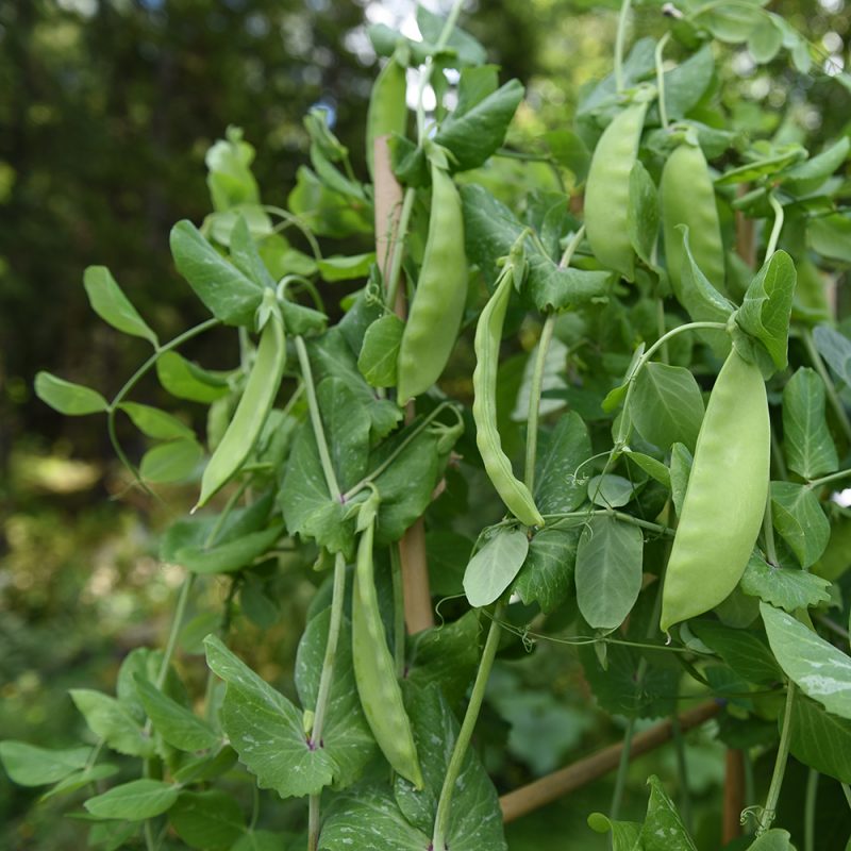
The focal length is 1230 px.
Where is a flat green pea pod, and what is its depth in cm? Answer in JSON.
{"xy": [720, 496], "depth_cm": 36.3}
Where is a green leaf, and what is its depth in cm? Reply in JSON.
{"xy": [339, 700], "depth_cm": 42.8}
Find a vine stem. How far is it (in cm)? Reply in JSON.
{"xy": [317, 419], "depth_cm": 44.4}
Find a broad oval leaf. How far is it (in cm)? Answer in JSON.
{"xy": [608, 571], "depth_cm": 38.9}
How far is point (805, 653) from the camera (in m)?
0.345
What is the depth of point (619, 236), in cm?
44.3
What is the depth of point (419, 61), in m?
0.516
